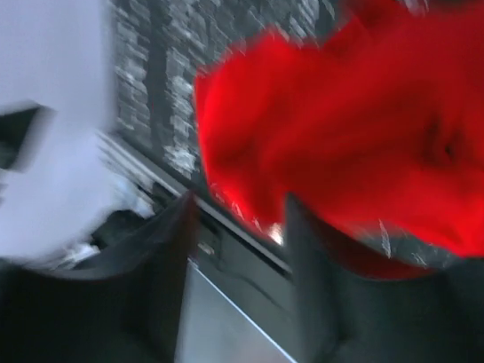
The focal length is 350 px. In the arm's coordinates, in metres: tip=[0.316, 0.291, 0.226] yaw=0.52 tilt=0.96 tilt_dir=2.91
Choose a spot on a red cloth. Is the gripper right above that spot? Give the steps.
Red cloth: pixel (390, 122)
Spot straight below the gripper: (380, 144)
Offset right in the picture ≈ 0.003 m
Offset up in the picture ≈ 0.015 m
Picture right, in the arm's axes = (cos(yaw), sin(yaw)) = (cos(0.52), sin(0.52)) = (0.868, 0.497)
Picture up, in the arm's axes = (-sin(yaw), cos(yaw)) = (-0.497, 0.868)
Move = offset right × picture right + offset up × picture up = 0.003 × (0.868, 0.497) + 0.015 × (-0.497, 0.868) = (-0.005, 0.015) m
New position = tip + move = (0.316, 0.291) + (-0.005, 0.015) = (0.311, 0.306) m
Length of the move = √((-0.005)² + 0.015²) = 0.016 m
Lined up (within 0.02 m)? 0.016 < 0.02, so yes
